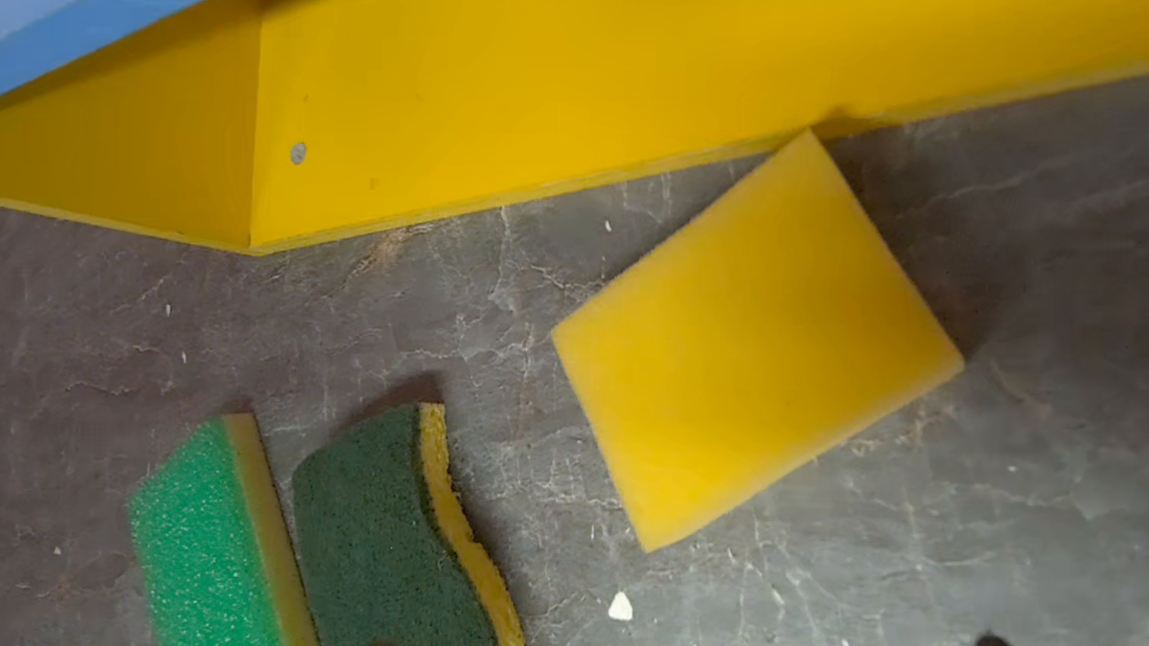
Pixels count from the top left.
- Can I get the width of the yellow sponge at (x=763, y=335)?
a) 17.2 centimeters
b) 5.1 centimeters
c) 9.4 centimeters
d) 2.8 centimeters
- c)
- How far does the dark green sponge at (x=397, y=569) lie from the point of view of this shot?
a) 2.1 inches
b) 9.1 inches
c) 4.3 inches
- b)
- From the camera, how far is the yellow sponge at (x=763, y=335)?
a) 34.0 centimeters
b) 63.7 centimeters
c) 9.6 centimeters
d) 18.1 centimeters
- d)
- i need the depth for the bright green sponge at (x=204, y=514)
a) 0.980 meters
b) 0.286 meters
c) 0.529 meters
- b)
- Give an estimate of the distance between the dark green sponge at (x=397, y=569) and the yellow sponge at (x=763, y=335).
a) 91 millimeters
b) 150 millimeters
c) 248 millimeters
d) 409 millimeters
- b)
